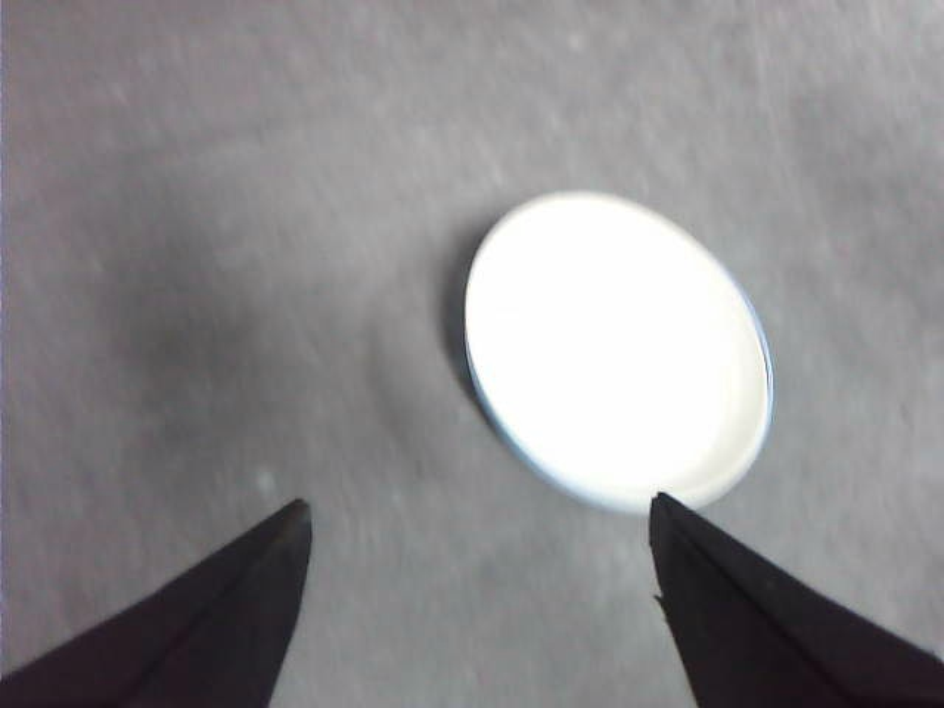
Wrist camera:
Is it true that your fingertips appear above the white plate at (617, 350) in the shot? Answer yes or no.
no

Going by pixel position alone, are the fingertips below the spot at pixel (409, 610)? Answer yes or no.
no

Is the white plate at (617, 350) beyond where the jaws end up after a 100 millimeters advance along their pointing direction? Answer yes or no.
yes

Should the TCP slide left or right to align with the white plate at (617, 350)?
right

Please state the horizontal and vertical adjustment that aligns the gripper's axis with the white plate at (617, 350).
85 millimeters to the right and 77 millimeters down

